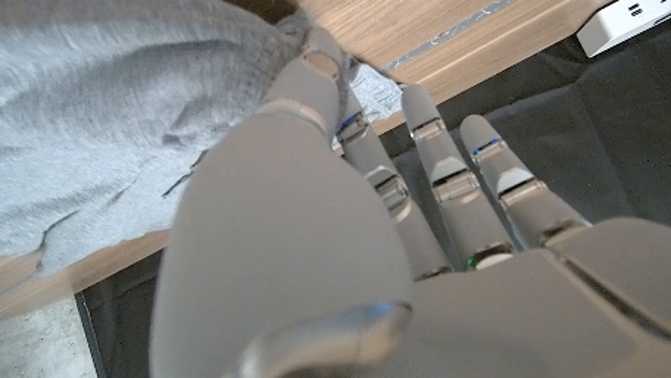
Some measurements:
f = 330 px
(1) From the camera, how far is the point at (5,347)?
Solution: 0.746 meters
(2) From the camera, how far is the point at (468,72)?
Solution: 0.495 meters
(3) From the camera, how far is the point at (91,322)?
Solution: 0.824 meters
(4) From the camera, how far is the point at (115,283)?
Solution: 0.807 meters
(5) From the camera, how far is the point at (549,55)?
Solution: 0.543 meters
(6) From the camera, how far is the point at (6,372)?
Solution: 0.732 meters
